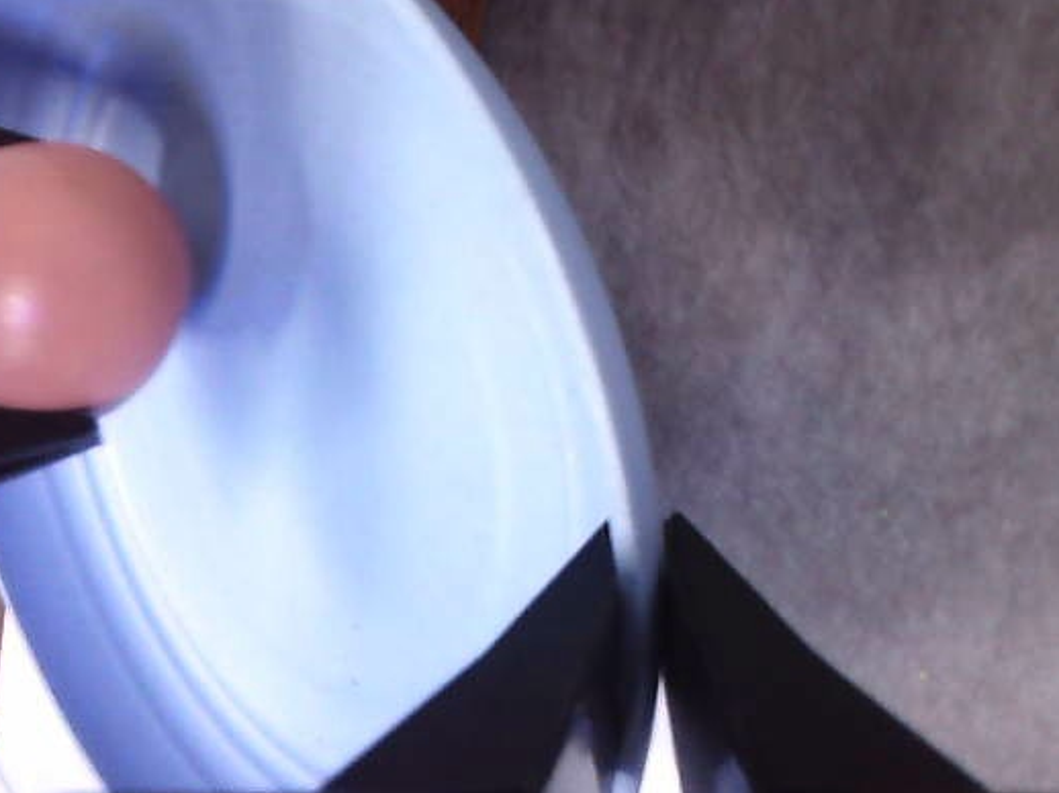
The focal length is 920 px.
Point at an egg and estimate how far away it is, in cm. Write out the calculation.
Position in the image: (64, 270)
Endpoints: (81, 146), (81, 407)
Size in pixels = 407 − 146 = 261 px
True size ≈ 4.8 cm
Depth = focal length × true size ÷ size in pixels = 920 × 4.8 ÷ 261 = 16.9 cm
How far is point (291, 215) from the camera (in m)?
0.164
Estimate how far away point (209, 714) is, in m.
0.200
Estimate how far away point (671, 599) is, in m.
0.100
